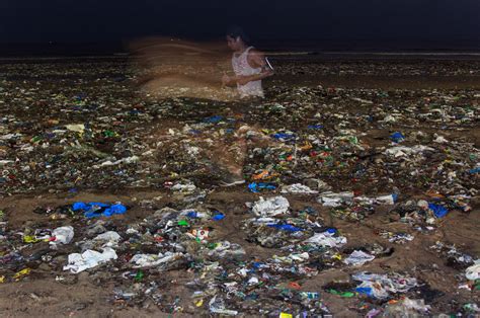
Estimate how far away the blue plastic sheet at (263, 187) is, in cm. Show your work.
Edges: (247, 187), (276, 187)
True size ≈ 37.2 cm
Apparent size = 276 − 247 = 29 px
Focal length ≈ 470 px
Depth = focal length × true size ÷ apparent size = 470 × 37.2 ÷ 29 = 602.9 cm
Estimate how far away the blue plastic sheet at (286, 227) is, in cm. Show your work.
Edges: (270, 224), (300, 230)
True size ≈ 31.7 cm
Apparent size = √((300 − 270)² + (230 − 224)²) = 31 px
Depth = focal length × true size ÷ apparent size = 470 × 31.7 ÷ 31 = 480.6 cm
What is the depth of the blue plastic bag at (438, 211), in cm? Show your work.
Edges: (429, 209), (449, 209)
True size ≈ 21.2 cm
Apparent size = 449 − 429 = 20 px
Depth = focal length × true size ÷ apparent size = 470 × 21.2 ÷ 20 = 498.2 cm
